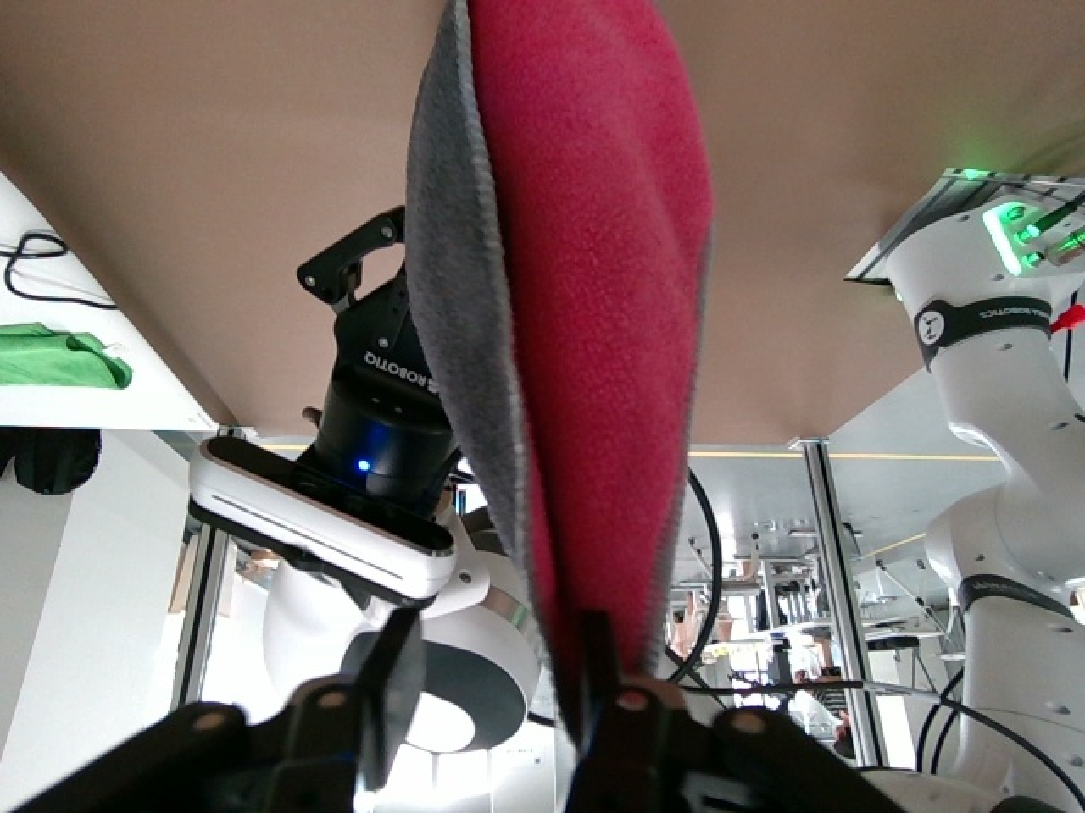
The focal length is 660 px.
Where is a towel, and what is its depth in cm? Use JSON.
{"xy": [560, 195], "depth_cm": 15.4}
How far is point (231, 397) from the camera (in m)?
1.085
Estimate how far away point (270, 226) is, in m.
0.707
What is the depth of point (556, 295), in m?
0.154
